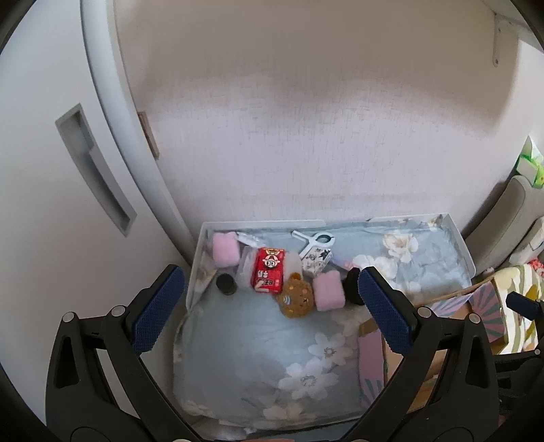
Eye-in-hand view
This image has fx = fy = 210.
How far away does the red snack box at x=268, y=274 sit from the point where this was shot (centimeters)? Maybe 39.3 cm.
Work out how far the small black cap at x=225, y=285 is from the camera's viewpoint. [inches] 15.1 in.
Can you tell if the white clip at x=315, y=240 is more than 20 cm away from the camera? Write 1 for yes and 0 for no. 1
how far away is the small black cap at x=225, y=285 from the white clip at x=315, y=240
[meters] I'd say 0.215 m.
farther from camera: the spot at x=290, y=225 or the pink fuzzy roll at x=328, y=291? I think the spot at x=290, y=225.
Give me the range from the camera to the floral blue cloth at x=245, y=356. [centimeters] Roughly 30.6 cm from the viewpoint.
